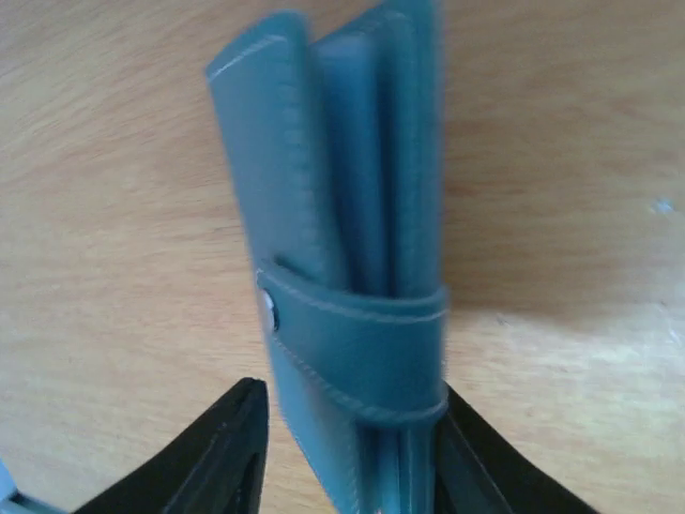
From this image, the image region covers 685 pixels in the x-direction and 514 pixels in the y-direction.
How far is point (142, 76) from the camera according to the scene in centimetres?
13.7

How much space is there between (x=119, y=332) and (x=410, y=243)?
16.4 cm

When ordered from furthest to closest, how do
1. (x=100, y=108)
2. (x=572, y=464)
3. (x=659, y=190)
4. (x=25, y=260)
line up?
(x=25, y=260), (x=100, y=108), (x=572, y=464), (x=659, y=190)

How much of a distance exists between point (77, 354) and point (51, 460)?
141 millimetres

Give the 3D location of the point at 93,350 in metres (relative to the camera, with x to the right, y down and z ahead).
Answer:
(-0.129, 0.051, 0.218)

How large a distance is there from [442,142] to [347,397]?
0.064 metres

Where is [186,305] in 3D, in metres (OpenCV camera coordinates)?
(-0.062, 0.021, 0.170)

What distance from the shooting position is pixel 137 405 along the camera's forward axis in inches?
8.61

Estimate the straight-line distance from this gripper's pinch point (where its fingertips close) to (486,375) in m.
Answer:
0.049

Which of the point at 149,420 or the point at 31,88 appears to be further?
the point at 149,420

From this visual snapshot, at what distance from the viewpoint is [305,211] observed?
9.0 centimetres

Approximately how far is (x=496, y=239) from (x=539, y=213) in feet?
0.039

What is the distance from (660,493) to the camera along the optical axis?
11.0 centimetres

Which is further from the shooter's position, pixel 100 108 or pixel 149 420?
pixel 149 420

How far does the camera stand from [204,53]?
0.406 feet

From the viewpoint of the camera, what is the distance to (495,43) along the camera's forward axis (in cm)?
9.0

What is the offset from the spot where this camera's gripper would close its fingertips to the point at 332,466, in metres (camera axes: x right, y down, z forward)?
(-0.002, 0.018, 0.007)

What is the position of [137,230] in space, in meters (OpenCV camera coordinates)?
(-0.081, -0.009, 0.167)

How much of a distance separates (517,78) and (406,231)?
41 mm

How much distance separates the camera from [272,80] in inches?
3.40

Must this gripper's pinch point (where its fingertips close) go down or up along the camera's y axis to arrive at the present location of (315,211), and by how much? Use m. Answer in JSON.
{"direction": "up", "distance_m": 0.043}

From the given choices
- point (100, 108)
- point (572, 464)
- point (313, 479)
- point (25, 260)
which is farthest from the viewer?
point (25, 260)

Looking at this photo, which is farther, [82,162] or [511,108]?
[82,162]

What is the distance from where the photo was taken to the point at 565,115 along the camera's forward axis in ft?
0.294

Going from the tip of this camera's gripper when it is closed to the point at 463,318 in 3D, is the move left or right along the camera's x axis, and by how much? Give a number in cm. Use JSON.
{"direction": "right", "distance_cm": 3.4}

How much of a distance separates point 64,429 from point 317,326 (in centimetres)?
27.7

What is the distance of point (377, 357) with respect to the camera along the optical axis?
80 mm
